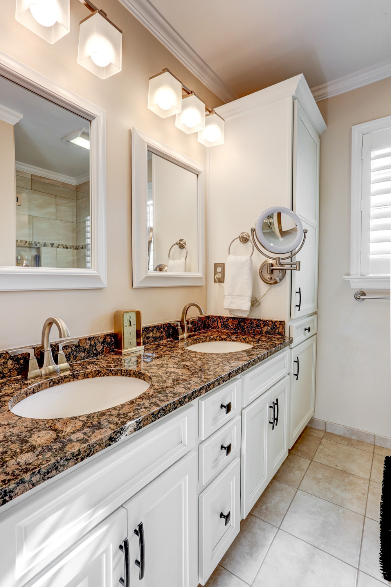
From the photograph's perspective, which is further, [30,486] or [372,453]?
[372,453]

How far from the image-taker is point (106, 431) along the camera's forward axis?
2.09 feet

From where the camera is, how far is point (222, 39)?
5.45 feet

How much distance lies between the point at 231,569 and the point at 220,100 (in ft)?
8.75

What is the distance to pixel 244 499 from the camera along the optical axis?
1.25 meters

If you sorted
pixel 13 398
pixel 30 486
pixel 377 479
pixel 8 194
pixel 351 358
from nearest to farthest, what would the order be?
pixel 30 486
pixel 13 398
pixel 8 194
pixel 377 479
pixel 351 358

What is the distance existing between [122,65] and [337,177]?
1579 millimetres

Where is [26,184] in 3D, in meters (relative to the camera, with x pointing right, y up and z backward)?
(-0.58, 0.37, -1.03)

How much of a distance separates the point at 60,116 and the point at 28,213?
1.36 ft

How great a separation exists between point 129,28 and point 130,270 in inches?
45.1

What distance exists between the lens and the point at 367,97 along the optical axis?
2033 mm

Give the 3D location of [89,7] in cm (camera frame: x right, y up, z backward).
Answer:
(-37, 99, -104)

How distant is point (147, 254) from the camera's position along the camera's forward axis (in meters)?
1.50

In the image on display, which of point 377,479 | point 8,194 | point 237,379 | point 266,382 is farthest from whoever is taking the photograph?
point 377,479

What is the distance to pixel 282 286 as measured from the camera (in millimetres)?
1765

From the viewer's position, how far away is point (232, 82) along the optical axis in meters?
2.05

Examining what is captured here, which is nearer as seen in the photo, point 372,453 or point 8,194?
point 8,194

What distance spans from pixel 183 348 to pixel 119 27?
5.01 ft

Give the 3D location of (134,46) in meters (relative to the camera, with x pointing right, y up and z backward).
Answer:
(-0.29, 1.19, -1.45)

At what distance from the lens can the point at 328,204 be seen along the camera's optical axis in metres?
2.21

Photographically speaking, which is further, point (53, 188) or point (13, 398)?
point (53, 188)

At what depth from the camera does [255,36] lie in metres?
1.65

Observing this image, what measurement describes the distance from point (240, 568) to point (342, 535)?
505 mm
